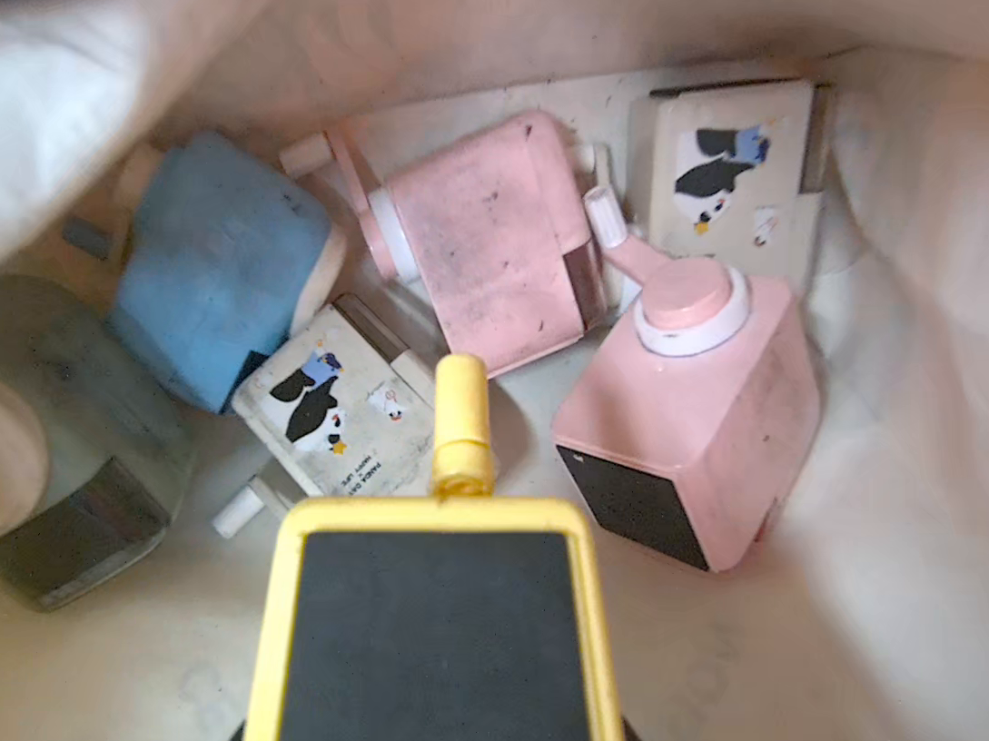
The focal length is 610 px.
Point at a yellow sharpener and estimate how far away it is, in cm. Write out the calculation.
Location: (436, 717)
Edge pixels: (257, 657), (611, 657)
Size in pixels = 611 - 257 = 354 px
True size ≈ 4.3 cm
Distance from the camera = focal length × true size / size in pixels = 610 × 4.3 / 354 = 7.4 cm
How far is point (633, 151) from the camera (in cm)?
22.8
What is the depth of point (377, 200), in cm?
22.3
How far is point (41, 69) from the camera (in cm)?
7.7
